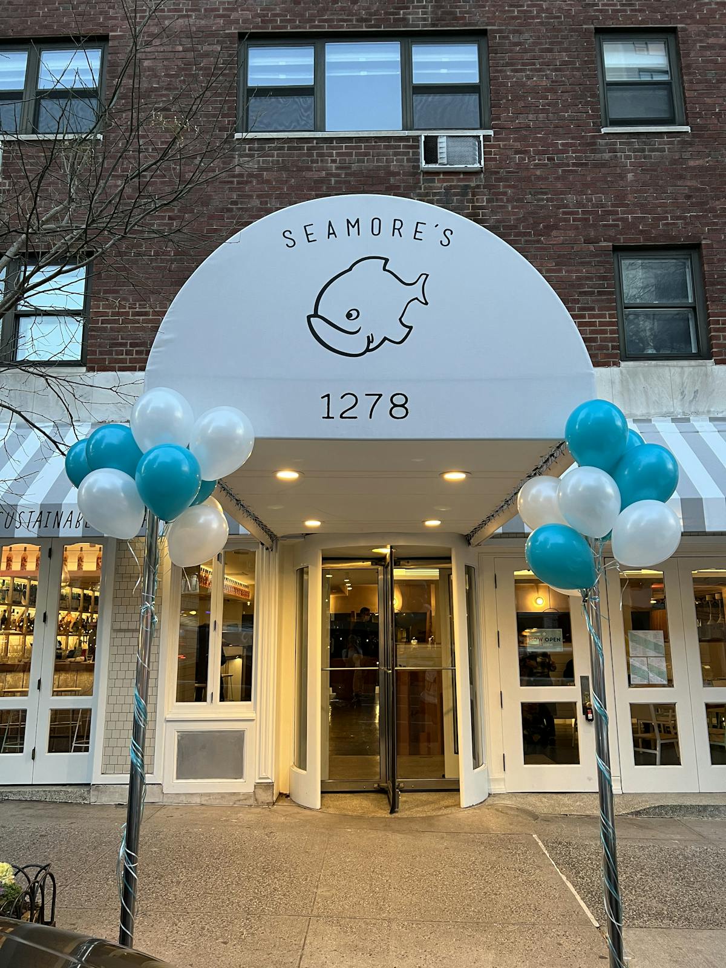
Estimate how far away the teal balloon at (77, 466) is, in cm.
406.6
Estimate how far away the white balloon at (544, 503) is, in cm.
409.0
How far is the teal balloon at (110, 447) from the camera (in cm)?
388.5
